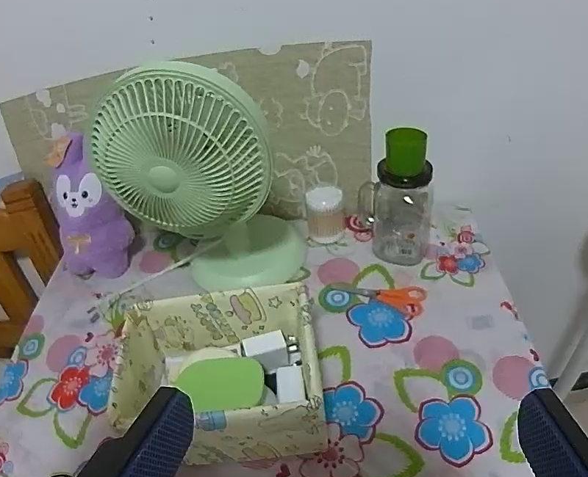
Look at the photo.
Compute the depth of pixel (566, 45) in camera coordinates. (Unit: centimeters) Pixel (566, 45) sits about 55.8 cm away.
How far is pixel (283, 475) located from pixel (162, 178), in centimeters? Approximately 32.4 cm.
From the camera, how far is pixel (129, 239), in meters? Its depth is about 0.673 m.
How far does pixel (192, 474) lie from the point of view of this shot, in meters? I'd estimate 0.410 m.
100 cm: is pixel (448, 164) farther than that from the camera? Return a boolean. false
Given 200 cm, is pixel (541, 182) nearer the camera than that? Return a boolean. true
